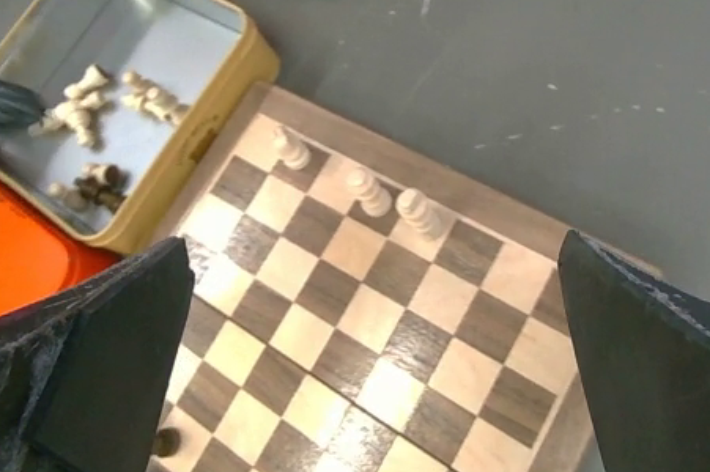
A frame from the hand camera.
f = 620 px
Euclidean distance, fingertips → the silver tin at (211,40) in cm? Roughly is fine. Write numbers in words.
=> thirty-seven centimetres
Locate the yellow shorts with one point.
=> no yellow shorts in this image
